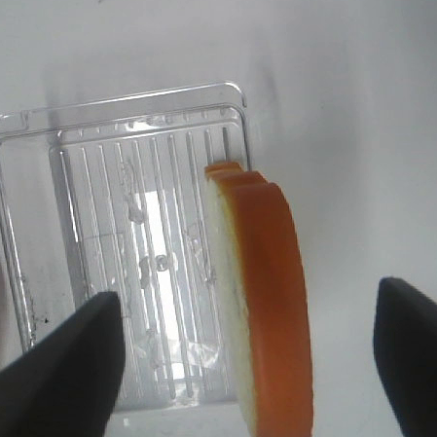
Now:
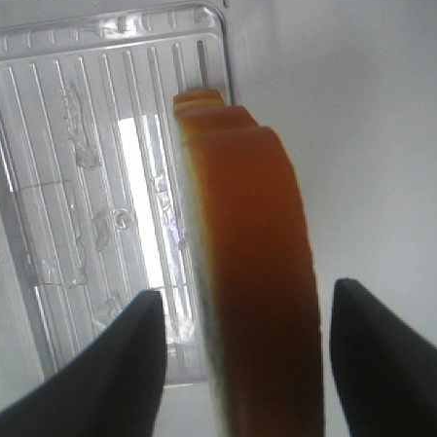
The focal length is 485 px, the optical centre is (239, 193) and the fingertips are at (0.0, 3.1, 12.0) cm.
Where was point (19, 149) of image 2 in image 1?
[85, 208]
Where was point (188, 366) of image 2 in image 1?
[212, 389]
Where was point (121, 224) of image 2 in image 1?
[160, 266]
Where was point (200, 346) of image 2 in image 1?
[222, 369]
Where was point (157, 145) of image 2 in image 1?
[191, 204]
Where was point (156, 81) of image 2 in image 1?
[191, 156]
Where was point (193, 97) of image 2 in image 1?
[219, 167]
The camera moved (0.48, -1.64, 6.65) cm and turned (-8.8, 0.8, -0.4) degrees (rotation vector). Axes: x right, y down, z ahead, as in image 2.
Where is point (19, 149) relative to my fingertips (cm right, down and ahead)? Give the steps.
In image 1: (85, 208)
Lens distortion: small
Without the rotation = (85, 208) rotated by (8.8, -0.8, 0.4) degrees = (77, 132)
Shift in x = 77 − 19 = 58 px
Pixels from centre = 77 − 239 = -162 px
Depth = (focal length × move right − pixels from centre × move ahead) / shift = (485 × 0.48 − (-162) × 6.65) / 58 = (232.8 − (-1077.3)) / 58 = 1310.1 / 58 = 22.6 cm
Right of the camera ≈ -10.1 cm
Down from the camera ≈ -2.0 cm
From the fingertips = (right, down, depth) − fingertips = (-10.1, -2.0, 22.6) − (0.0, 3.1, 12.0) = (-10.1, -5.1, 10.6) cm
Between the fingers? no
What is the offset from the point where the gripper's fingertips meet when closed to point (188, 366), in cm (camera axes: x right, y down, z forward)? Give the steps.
In image 1: (212, 389)
Lens distortion: small
Without the rotation = (212, 389) rotated by (8.8, -0.8, 0.4) degrees = (206, 307)
Shift in y = 307 − 366 = -59 px
Pixels from centre = 307 − 193 = 114 px
Depth = (focal length × move down − pixels from centre × move ahead) / shift = (485 × (-1.64) − 114 × 6.65) / (-59) = (-795.4 − 758.1) / (-59) = -1553.5 / (-59) = 26.3 cm
Right of the camera = (x − centre x) × depth / focal length = (188 − 239) × 26.3 / 485 = -2.8 cm
Down from the camera = (y − centre y) × depth / focal length = (366 − 193) × 26.3 / 485 = 9.4 cm
From the fingertips = (right, down, depth) − fingertips = (-2.8, 9.4, 26.3) − (0.0, 3.1, 12.0) = (-2.8, 6.3, 14.3) cm
Between the fingers? no
